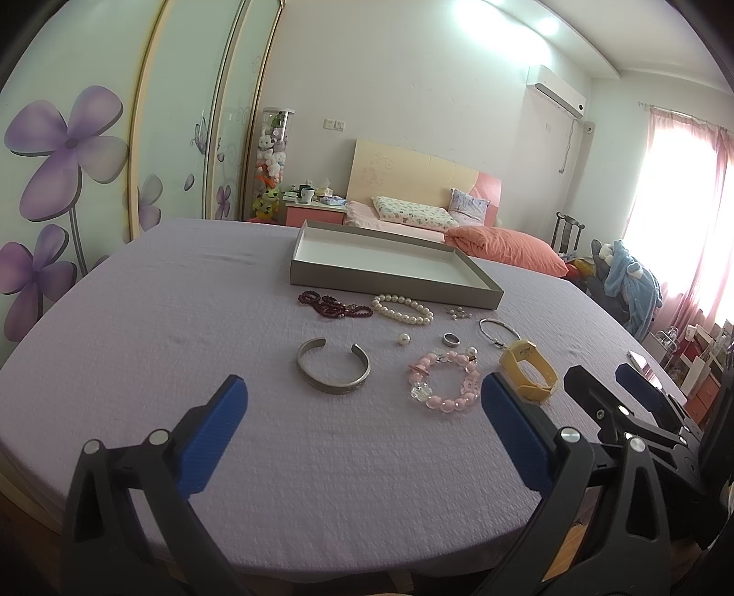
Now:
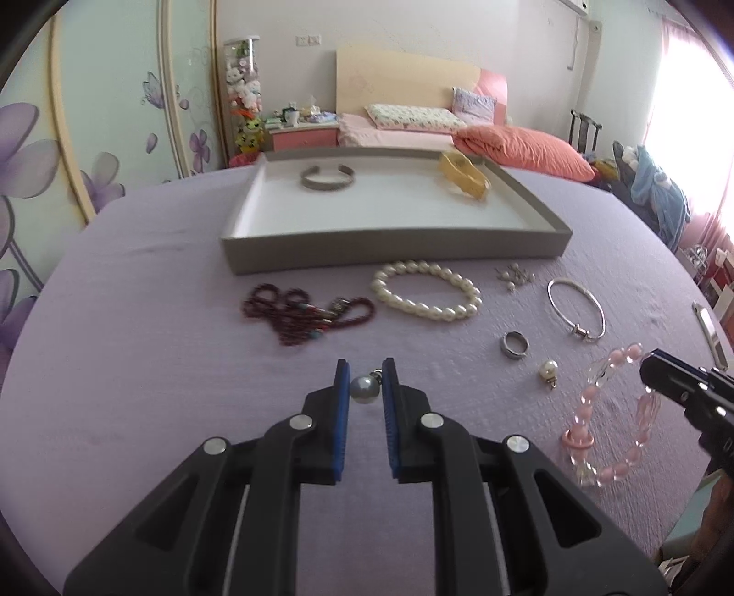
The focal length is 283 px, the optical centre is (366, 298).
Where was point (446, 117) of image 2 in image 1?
[441, 215]
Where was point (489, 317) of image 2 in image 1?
[436, 327]
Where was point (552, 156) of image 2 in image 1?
[529, 255]
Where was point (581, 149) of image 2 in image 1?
[564, 249]
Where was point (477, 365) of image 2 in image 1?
[426, 344]
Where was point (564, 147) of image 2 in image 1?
[541, 247]
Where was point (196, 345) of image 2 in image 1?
[268, 309]
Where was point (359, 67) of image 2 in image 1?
[373, 159]
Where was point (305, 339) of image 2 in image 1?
[334, 317]
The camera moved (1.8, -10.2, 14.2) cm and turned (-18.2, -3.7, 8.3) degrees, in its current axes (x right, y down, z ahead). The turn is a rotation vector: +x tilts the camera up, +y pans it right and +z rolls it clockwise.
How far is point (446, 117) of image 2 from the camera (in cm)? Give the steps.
Same point in image 1: (441, 215)
Lens distortion: too large to triangulate
Depth by eye ≈ 164.1 cm
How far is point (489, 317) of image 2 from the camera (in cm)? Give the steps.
Same point in image 1: (436, 327)
Lens distortion: too large to triangulate
Depth by eye ≈ 19.2 cm
